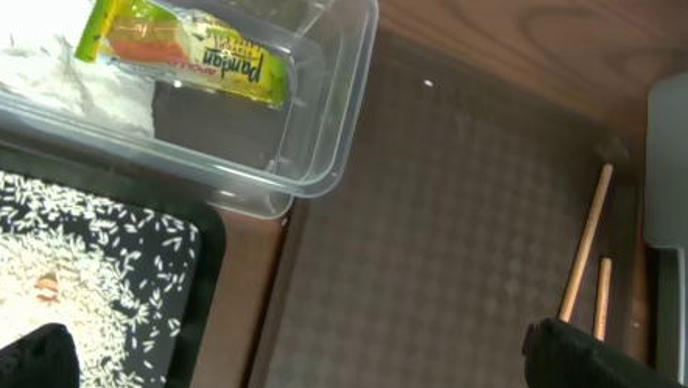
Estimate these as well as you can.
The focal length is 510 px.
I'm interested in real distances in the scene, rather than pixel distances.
Question: How far does the spot at pixel (x=89, y=142) sit from the spot at pixel (x=168, y=231)?
Answer: ~79 mm

Question: Distance from the spot at pixel (x=198, y=229) to the spot at pixel (x=221, y=306)?
Answer: ~53 mm

Question: Camera-to-spot at pixel (x=397, y=354) range?
Answer: ~375 mm

Question: Is the camera more than 100 mm away from the spot at pixel (x=198, y=229)? Reply YES or NO.
Answer: YES

Question: Tell me the distance between the spot at pixel (x=218, y=27) and the spot at pixel (x=50, y=365).
Answer: ~297 mm

Question: I want to know how far the spot at pixel (x=50, y=365) is from the camera.
Answer: ~86 mm

Question: Now determine: the spot at pixel (x=89, y=142) or the spot at pixel (x=218, y=27), which is farther from the camera?
Answer: the spot at pixel (x=218, y=27)

